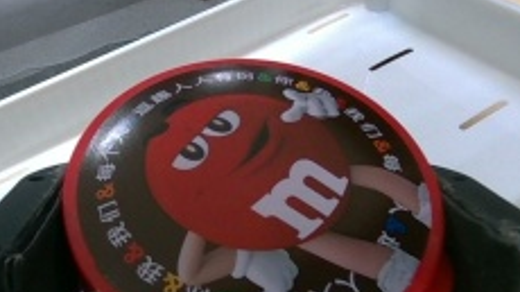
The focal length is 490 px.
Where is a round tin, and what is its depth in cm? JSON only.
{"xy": [252, 193], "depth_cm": 8.3}
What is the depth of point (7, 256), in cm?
6.8
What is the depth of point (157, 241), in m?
0.077
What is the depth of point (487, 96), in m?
0.272
